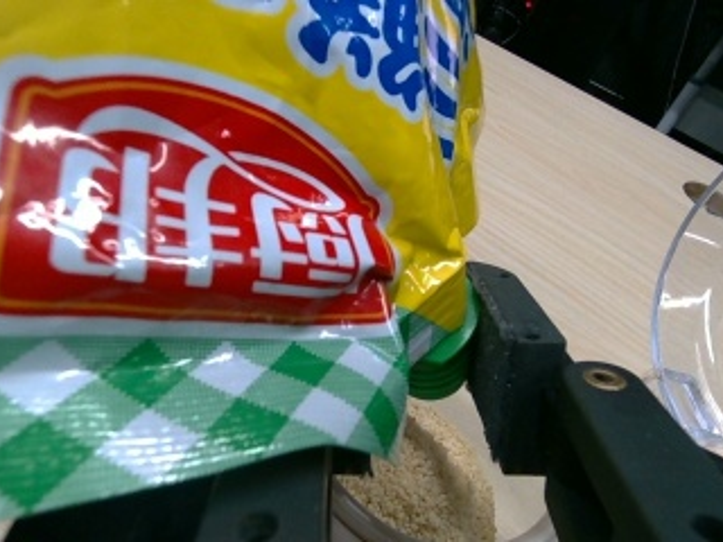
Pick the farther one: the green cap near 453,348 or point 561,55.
Point 561,55 is further away.

